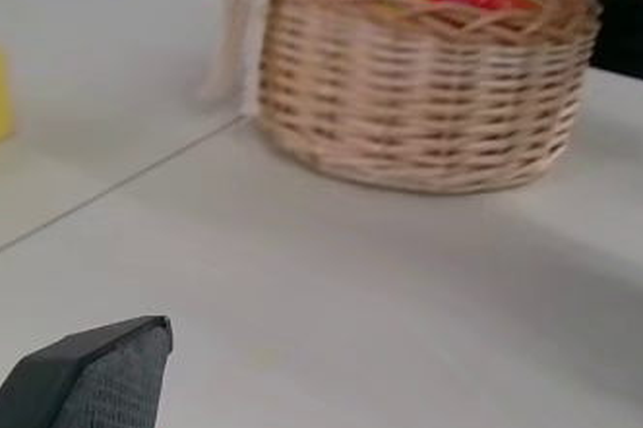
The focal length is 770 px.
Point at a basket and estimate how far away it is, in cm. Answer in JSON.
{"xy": [423, 53], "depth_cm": 37.8}
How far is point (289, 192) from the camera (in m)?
0.402
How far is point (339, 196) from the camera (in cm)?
40.6
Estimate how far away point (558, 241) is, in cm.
39.4
